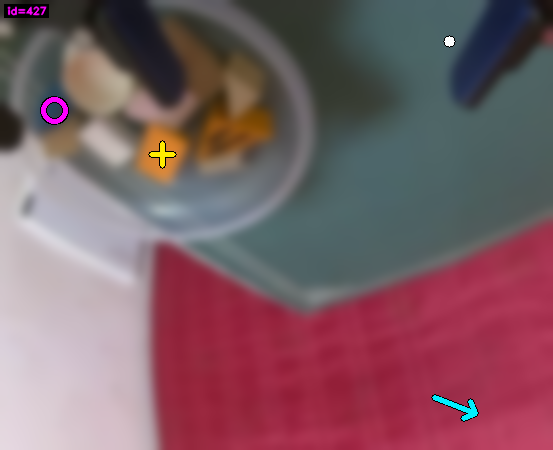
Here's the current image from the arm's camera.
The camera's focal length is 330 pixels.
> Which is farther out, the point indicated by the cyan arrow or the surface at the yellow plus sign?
point indicated by the cyan arrow
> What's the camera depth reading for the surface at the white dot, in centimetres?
17.9
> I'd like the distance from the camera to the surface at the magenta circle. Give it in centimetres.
16.5
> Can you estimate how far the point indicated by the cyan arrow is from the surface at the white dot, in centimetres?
53.6
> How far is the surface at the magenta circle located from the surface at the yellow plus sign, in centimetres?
8.4
